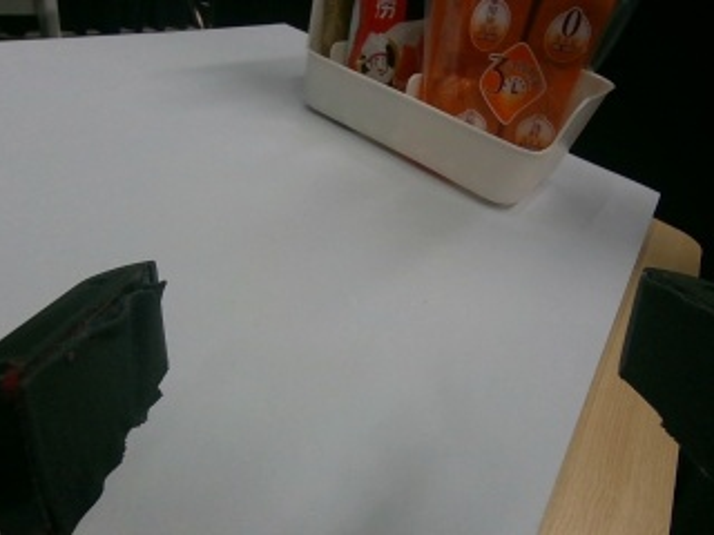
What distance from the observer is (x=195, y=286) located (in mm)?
231

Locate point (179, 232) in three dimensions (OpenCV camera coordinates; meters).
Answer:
(-0.095, -0.019, 0.258)

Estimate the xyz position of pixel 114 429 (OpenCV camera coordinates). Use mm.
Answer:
(-38, 25, 75)

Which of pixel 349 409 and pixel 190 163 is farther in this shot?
pixel 190 163

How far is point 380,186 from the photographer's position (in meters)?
0.357

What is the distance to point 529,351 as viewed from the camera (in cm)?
25.6

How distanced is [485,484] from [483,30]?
29.7 cm

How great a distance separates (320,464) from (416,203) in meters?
0.215

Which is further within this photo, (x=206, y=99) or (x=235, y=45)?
(x=235, y=45)

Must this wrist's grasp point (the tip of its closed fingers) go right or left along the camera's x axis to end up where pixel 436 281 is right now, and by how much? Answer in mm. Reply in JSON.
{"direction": "right", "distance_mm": 38}

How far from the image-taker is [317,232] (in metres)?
0.290

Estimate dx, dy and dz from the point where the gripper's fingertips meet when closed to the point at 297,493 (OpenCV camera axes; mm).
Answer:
(-28, 71, 52)

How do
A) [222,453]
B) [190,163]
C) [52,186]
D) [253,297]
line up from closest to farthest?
[222,453], [253,297], [52,186], [190,163]

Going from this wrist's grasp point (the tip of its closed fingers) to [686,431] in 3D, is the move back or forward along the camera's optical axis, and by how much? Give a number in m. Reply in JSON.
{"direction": "back", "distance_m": 0.040}

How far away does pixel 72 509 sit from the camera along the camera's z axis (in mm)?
65

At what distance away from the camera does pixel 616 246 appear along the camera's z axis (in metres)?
0.379

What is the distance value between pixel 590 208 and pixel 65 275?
1.298ft

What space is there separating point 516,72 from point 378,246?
0.552ft

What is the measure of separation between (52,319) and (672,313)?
0.093 m

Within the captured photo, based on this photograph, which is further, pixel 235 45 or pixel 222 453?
pixel 235 45

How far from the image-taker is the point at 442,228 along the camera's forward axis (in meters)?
0.332

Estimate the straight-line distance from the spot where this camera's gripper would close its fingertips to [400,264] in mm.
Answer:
175

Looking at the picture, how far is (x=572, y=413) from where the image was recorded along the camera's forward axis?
22.9 centimetres

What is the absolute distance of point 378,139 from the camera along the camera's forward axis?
40.2 centimetres

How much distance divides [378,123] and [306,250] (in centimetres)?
16.7

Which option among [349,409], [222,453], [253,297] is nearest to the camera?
[222,453]

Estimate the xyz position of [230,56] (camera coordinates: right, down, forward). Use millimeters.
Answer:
(-130, -218, 496)
